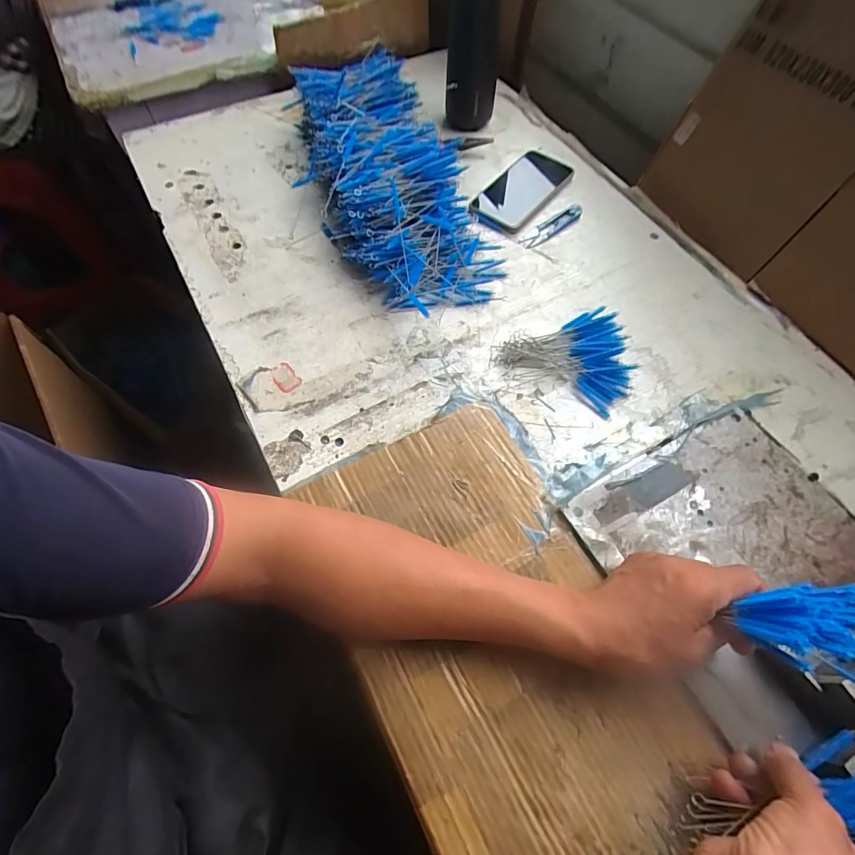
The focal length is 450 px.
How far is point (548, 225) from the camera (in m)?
0.586
